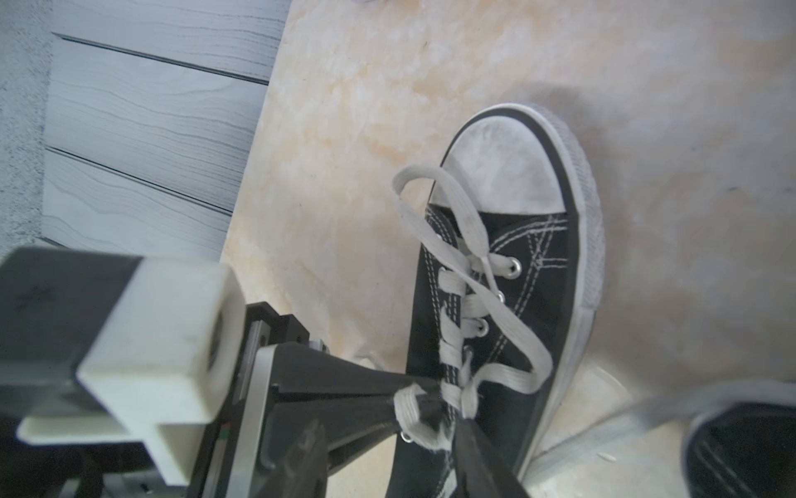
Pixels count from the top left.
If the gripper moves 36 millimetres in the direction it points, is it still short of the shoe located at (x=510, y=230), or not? Yes.
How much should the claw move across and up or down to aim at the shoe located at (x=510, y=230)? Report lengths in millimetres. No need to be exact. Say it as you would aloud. Fifty-two millimetres to the right / forty-three millimetres up.
